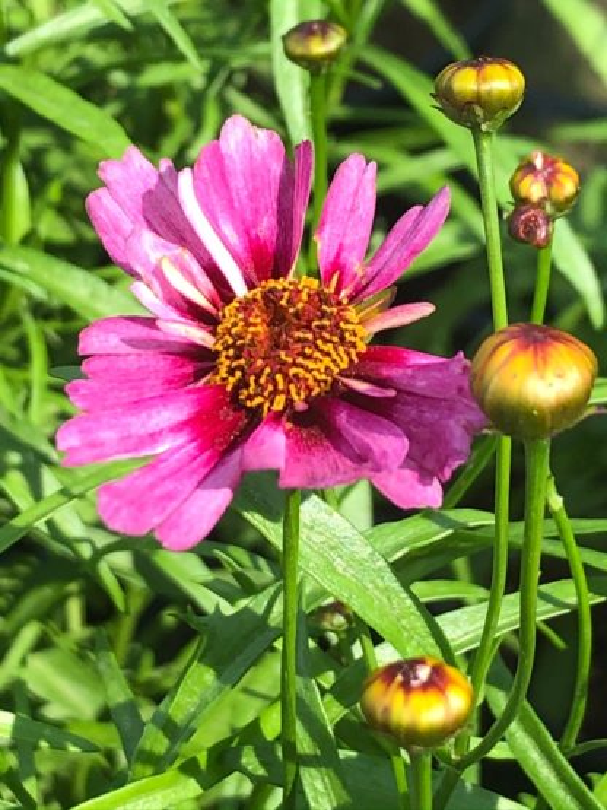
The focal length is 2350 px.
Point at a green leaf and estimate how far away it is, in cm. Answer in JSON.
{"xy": [345, 567], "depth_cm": 23.5}
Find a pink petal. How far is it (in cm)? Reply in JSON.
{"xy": [148, 425], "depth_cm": 22.2}
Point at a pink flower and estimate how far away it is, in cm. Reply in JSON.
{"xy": [257, 342], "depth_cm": 23.5}
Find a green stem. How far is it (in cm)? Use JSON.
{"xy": [527, 594], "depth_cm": 20.8}
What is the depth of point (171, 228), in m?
0.245
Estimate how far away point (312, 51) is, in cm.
27.0
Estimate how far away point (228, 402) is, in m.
0.232
